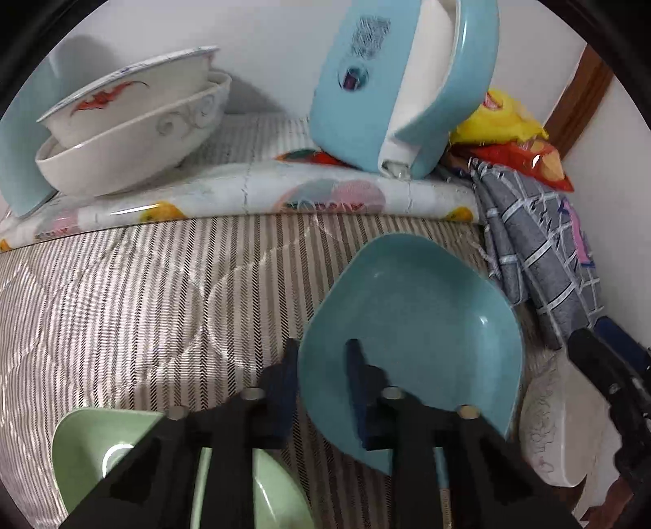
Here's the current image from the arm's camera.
Determine the distance from the point at (241, 213) to the point at (131, 359). [m]
Answer:
~0.123 meters
What's the camera depth reading for the point at (479, 163) in m?
Answer:
Looks like 0.182 meters.
Find the distance between the point at (479, 163) and the point at (205, 215). [m]
Answer:
It's about 0.240 meters.
Checking: how far is the point at (199, 398) from the point at (492, 242) in m?
Answer:
Looks like 0.257 meters.
How far into the scene is the point at (171, 177), counting from the camera in m?
Answer:
Somewhere near 0.162 meters.
Which object lies further away from the lens, the point at (199, 398) or the point at (205, 215)?
Answer:
The point at (205, 215) is deeper.
What's the depth of the point at (492, 242) in this frame in m?
Answer:
It's about 0.190 meters away.
Please tell me the depth of the point at (241, 213) as seen from the camera. [m]
Answer:
About 0.166 meters from the camera.
